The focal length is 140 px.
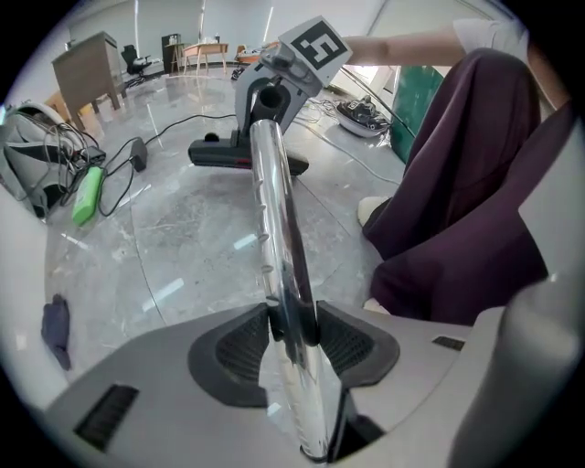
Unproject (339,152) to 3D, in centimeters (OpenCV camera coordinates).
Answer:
(19.8, -34.0, 49.8)

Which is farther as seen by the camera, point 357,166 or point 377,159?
point 377,159

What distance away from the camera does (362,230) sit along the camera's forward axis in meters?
0.335

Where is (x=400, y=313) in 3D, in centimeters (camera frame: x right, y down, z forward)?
(19.0, 13.7, 18.3)

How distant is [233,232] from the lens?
0.249 m

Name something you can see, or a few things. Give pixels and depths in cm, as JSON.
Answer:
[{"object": "chrome vacuum wand", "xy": [279, 229], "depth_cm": 10.6}]

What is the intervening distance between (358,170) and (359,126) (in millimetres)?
364

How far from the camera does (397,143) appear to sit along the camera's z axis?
0.744m

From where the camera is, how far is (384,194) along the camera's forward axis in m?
0.453

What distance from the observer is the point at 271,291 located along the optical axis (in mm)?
99

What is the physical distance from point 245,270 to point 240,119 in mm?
242

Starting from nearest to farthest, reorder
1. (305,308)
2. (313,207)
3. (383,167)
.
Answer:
(305,308) < (313,207) < (383,167)

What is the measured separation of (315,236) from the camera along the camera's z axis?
292 millimetres

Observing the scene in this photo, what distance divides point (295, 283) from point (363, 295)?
238 mm

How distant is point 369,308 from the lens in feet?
0.743

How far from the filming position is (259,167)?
0.378 feet

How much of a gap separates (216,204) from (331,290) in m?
0.289

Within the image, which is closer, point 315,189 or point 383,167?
point 315,189
